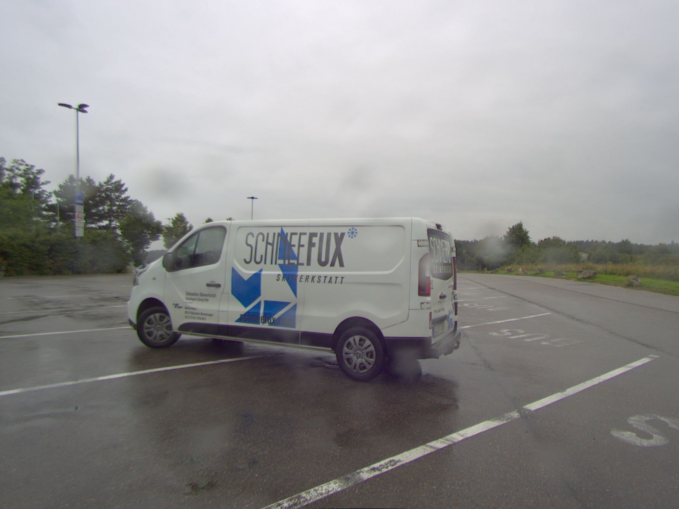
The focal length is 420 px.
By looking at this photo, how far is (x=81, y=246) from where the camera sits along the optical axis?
27772 mm

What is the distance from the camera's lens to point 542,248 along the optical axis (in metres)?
71.2

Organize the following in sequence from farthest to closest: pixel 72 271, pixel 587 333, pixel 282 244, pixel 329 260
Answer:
pixel 72 271
pixel 587 333
pixel 282 244
pixel 329 260

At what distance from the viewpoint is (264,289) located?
18.8 ft

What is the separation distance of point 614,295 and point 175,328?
606 inches

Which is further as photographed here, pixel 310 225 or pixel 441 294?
pixel 310 225

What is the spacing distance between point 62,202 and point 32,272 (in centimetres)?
3242

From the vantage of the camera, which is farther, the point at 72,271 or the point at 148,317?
the point at 72,271

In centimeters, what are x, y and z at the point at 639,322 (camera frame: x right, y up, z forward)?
(689, -150, 913)

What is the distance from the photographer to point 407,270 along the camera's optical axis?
4.76 metres

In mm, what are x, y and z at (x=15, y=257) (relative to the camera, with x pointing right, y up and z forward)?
(-17037, -138, 23298)

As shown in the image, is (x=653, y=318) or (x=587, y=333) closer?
(x=587, y=333)

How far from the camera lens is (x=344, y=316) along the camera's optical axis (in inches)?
200

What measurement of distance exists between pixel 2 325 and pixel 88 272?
22840 mm

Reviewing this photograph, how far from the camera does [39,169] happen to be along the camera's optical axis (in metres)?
56.8

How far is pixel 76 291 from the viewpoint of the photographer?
28.4 m

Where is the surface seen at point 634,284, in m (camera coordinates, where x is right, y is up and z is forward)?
(13.98, -1.35, 18.90)

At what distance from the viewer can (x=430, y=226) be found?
470 cm

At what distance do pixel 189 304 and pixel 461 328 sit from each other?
400 centimetres

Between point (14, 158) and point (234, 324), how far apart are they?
63.8 meters

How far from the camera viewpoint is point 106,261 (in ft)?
98.4

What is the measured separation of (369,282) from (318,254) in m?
0.84

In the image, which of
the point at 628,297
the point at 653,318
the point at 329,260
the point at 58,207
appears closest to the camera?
the point at 329,260
